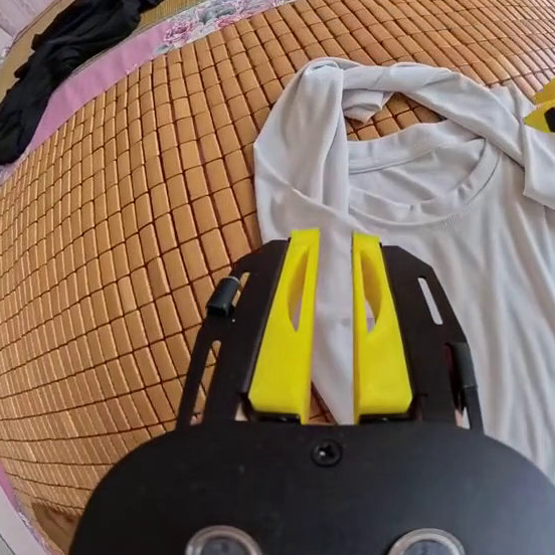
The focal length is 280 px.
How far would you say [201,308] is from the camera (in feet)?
0.838

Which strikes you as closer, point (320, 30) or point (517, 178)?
point (517, 178)

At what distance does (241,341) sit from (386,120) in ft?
0.838

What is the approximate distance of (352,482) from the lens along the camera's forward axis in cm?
4.6

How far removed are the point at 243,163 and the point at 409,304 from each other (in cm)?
23.0

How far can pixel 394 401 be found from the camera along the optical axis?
0.062 m

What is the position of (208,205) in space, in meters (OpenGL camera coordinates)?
(-0.068, 0.066, -0.265)

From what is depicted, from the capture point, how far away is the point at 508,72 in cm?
20.2

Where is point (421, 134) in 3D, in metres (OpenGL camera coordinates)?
(0.133, 0.134, -0.219)

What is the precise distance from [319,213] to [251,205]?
6.5 centimetres

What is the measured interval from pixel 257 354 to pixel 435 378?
0.047 metres

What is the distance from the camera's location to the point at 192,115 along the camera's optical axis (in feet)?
0.953

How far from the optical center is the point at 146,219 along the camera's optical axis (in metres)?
0.278

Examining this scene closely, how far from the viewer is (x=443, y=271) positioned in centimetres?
21.9

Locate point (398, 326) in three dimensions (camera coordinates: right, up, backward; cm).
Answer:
(3.5, -1.5, -7.7)

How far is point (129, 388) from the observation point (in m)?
0.267

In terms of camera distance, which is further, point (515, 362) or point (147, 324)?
point (147, 324)

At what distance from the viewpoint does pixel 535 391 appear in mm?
182

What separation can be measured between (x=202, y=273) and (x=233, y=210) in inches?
2.53

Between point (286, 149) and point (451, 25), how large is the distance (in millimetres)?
303
